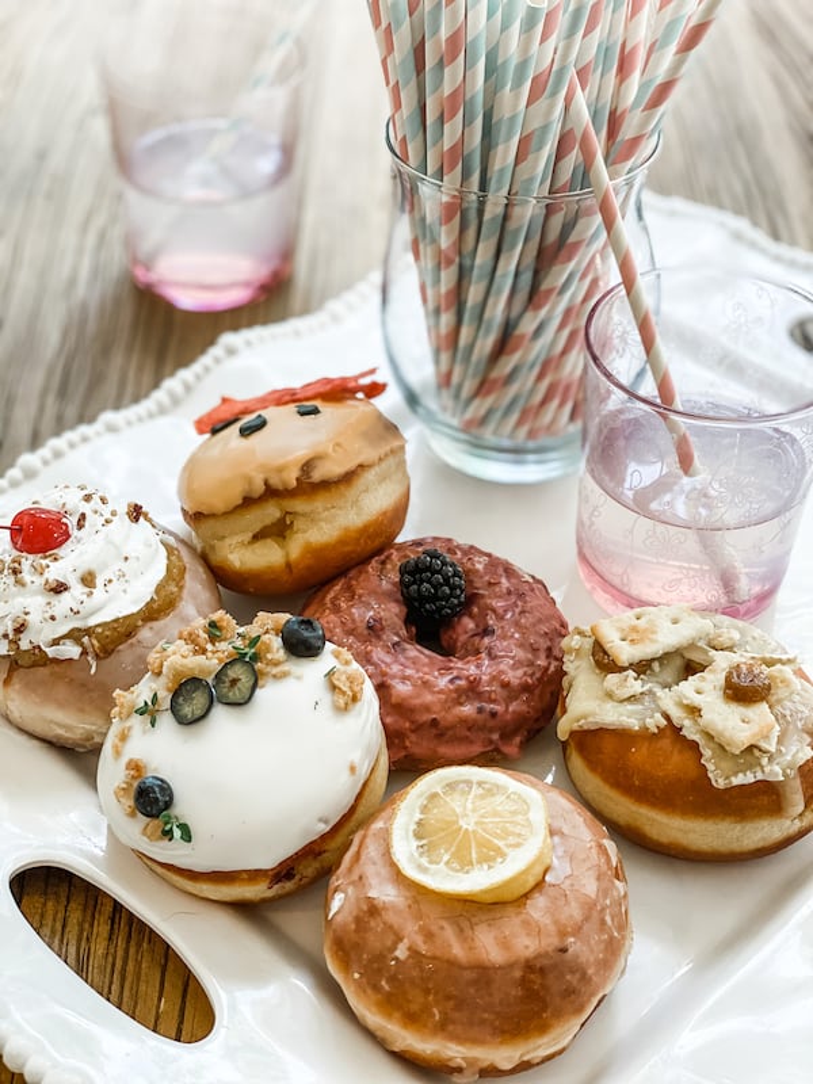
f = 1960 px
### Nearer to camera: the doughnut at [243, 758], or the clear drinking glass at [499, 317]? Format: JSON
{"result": "doughnut"}

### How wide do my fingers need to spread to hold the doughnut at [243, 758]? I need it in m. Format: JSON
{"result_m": 0.085}

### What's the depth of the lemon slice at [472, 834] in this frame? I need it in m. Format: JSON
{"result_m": 0.557}

